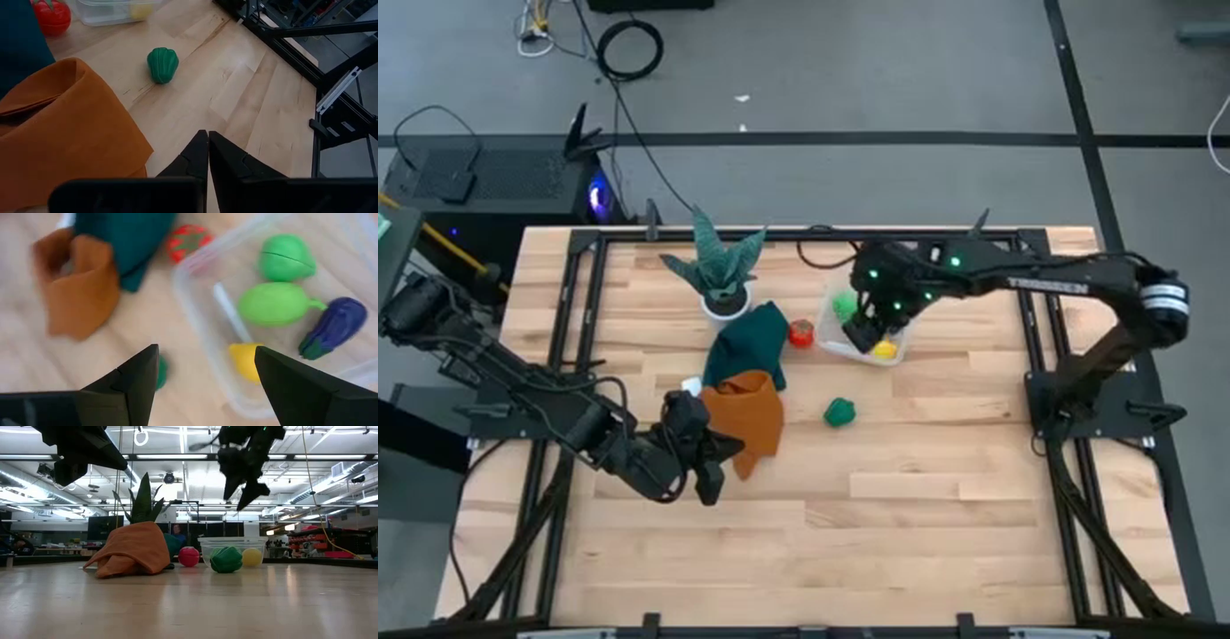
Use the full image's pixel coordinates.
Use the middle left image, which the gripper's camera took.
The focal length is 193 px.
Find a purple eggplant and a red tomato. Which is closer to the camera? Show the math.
Purple eggplant: pixel (331, 325), depth: about 19.0 cm
Red tomato: pixel (188, 242), depth: about 22.1 cm
Compare the depths: 19.0 < 22.1
Answer: purple eggplant
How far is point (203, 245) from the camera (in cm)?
21.9
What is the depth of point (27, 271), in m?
0.358
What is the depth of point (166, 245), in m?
0.277
